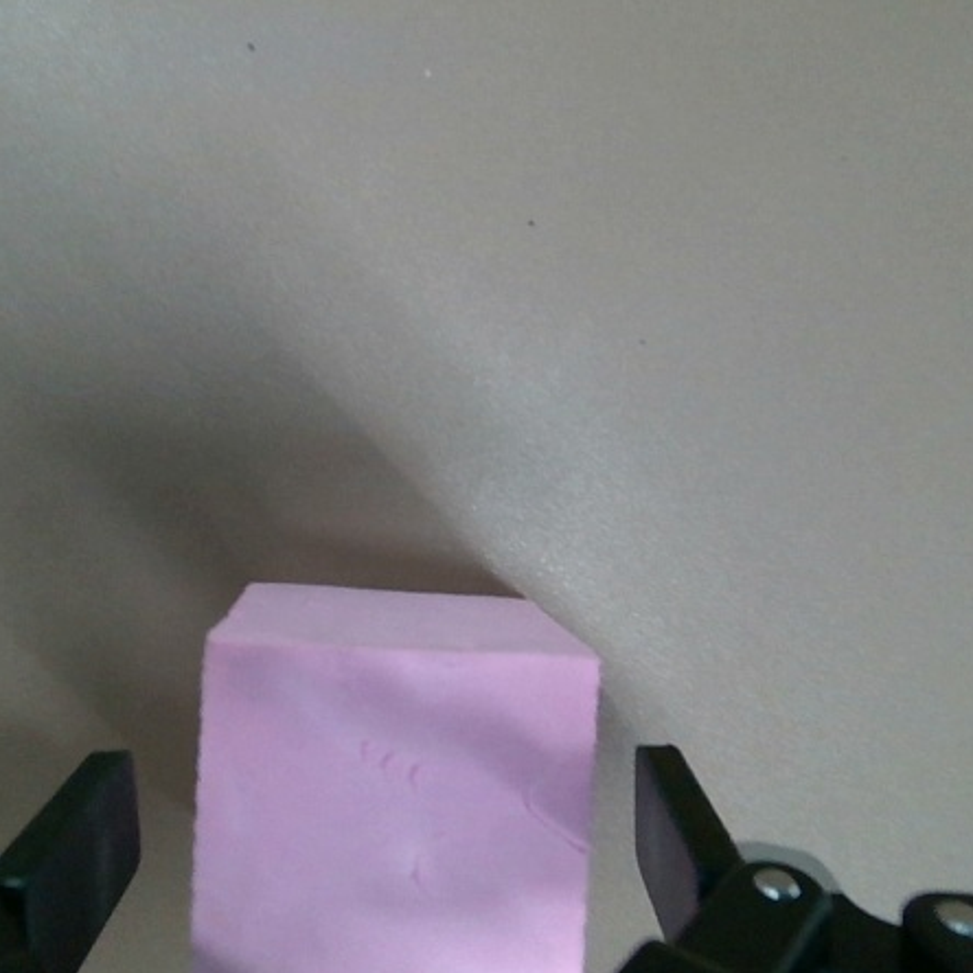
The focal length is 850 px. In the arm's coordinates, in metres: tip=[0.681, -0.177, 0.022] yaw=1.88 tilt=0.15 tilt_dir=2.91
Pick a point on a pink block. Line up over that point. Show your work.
Pink block: pixel (397, 741)
Going straight down, the gripper lands at: (387, 763)
Error right in the image ≈ 0.001 m
Error up in the image ≈ 0.016 m
Image right, in the arm's axes = (cos(yaw), sin(yaw)) = (cos(1.88), sin(1.88)) = (-0.304, 0.953)
Image up, in the arm's axes = (-sin(yaw), cos(yaw)) = (-0.953, -0.304)
Move = error right * image right + error up * image up = 0.001 * (-0.304, 0.953) + 0.016 * (-0.953, -0.304) = (-0.016, -0.004) m
New position = tip + move = (0.681, -0.177) + (-0.016, -0.004) = (0.665, -0.181) m
Distance to move = sqrt((-0.016)^2 + (-0.004)^2) = 0.016 m
Lined up before moving (within 0.02 m)? 0.016 < 0.02, so yes
